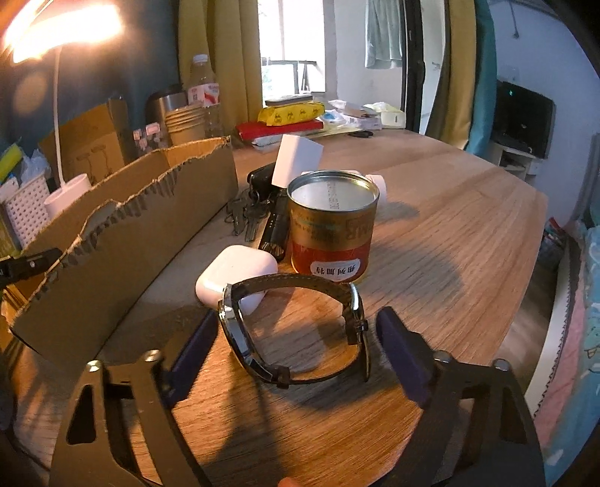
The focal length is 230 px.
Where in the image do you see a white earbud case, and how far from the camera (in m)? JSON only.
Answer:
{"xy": [236, 270], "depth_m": 0.140}

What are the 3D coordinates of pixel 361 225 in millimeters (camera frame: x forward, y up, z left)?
(123, 11, -35)

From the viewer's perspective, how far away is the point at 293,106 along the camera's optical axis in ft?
1.357

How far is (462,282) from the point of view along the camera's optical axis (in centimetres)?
14.2

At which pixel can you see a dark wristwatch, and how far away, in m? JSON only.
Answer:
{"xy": [240, 337], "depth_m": 0.086}

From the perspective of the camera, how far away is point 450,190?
0.254 metres

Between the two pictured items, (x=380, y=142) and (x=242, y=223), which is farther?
(x=380, y=142)

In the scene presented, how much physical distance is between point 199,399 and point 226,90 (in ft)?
1.765

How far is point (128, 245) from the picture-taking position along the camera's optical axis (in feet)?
0.414

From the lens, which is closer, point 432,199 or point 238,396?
point 238,396

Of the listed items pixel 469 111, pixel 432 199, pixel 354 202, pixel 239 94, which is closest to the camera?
pixel 354 202

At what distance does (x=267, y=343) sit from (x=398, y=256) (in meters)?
0.118

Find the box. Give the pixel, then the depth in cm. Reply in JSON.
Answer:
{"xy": [124, 255], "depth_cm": 12.4}

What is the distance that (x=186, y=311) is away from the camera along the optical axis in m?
0.141

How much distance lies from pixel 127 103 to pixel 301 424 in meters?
0.545

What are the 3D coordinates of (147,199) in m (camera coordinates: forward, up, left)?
(0.134, 0.032, 0.103)

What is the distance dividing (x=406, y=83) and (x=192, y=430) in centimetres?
122.2

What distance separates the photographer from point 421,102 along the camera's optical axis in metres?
0.837

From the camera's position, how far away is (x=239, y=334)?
86mm

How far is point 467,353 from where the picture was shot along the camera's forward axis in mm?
100

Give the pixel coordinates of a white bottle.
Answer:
(377,184)
